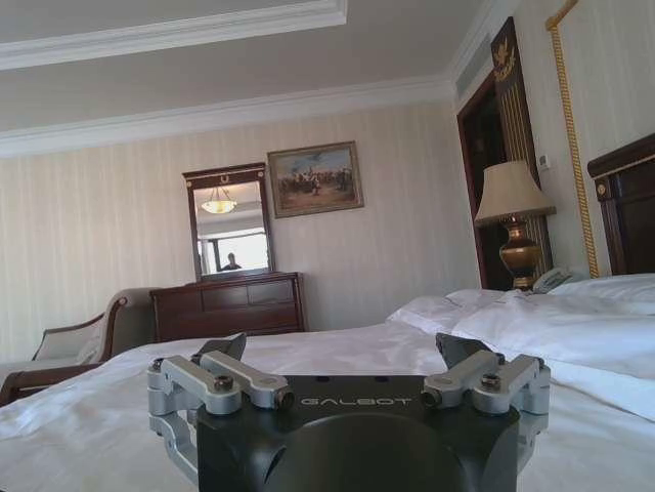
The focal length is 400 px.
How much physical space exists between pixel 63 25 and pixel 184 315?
2.082 metres

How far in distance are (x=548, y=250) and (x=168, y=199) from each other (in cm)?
302.9

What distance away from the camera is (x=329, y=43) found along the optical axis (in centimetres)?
289.8

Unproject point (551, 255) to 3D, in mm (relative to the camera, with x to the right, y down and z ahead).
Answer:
(1335, 42, 2330)

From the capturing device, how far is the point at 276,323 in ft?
9.976

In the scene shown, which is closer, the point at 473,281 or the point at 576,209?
the point at 576,209

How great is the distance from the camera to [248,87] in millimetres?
3378

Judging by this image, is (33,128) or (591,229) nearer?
(591,229)

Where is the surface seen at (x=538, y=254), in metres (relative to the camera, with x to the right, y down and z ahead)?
(1.177, 0.034, 2.173)

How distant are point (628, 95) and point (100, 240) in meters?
3.835

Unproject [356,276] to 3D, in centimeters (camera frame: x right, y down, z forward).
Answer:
(29.7, 24.3, 352.1)

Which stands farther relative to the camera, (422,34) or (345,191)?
(345,191)

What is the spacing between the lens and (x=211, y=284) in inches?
120.87

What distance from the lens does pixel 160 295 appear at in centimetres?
307.6

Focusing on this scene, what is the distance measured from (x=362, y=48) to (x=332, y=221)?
140.3cm

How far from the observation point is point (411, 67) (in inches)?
133.56

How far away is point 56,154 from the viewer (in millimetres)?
3647

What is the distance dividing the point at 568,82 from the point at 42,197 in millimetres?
4137

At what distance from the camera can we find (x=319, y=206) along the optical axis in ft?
11.695

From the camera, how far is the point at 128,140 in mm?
3645

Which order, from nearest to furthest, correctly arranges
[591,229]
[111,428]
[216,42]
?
1. [111,428]
2. [591,229]
3. [216,42]

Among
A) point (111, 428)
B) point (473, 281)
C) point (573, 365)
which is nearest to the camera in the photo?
point (573, 365)

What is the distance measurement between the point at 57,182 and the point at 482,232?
379.6 cm
